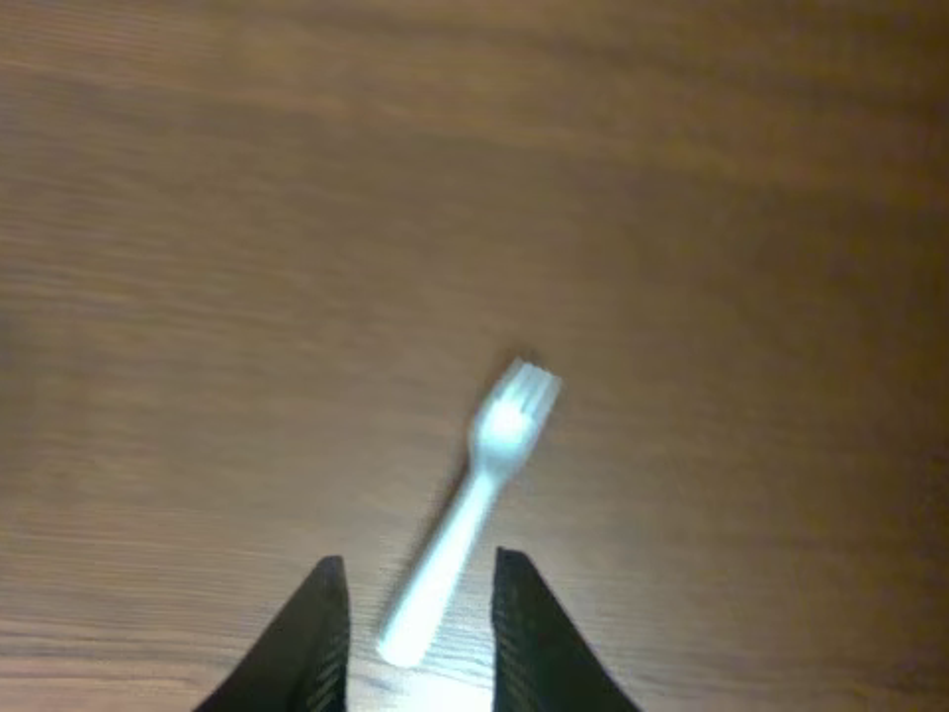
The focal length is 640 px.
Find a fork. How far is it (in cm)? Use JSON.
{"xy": [515, 412], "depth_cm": 31.0}
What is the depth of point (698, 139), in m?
0.314
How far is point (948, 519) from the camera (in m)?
0.348
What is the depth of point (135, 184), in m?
0.284
